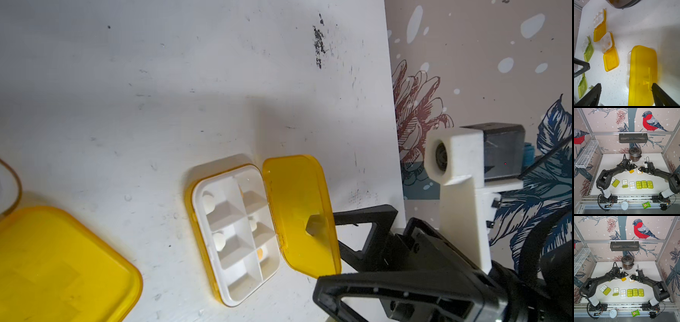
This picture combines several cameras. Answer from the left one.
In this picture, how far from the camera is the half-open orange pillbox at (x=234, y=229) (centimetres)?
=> 21.9 cm
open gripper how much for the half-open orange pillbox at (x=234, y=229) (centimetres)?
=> 10.5 cm
